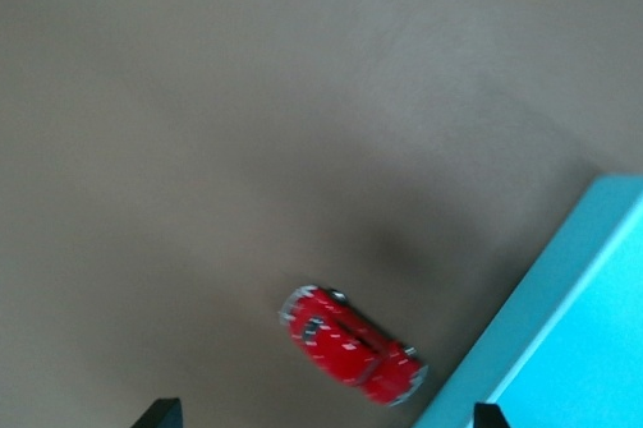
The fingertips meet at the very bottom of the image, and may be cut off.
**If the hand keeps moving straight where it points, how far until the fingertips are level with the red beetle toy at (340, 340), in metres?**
roughly 0.188 m

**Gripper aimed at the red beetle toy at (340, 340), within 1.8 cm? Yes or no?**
no

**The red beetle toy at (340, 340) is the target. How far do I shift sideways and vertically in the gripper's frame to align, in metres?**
left 0.005 m, down 0.038 m

